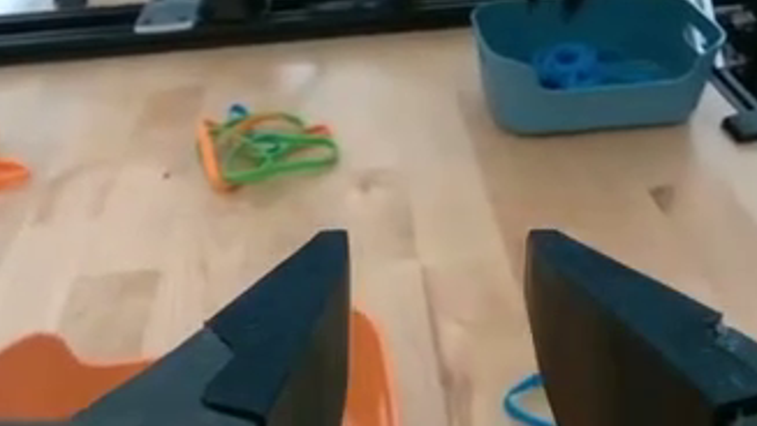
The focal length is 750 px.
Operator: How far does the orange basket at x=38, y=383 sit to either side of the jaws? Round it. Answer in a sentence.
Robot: The side-to-side move that centers the gripper on the orange basket is 14 centimeters to the left.
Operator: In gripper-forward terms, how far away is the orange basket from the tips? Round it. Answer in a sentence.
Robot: The gripper's remaining advance to be level with the orange basket is 15 centimeters.
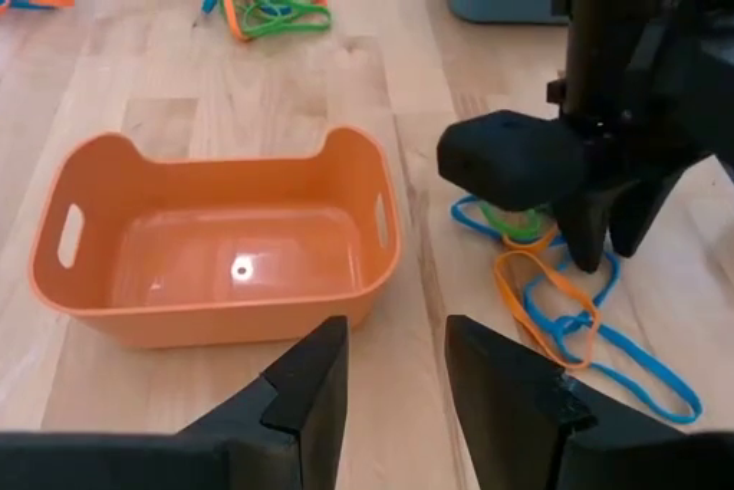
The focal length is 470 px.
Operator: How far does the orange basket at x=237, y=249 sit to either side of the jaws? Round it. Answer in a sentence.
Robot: The side-to-side move that centers the gripper on the orange basket at x=237, y=249 is 8 centimeters to the left.
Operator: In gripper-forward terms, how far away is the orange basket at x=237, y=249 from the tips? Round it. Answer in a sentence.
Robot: The gripper's remaining advance to be level with the orange basket at x=237, y=249 is 15 centimeters.
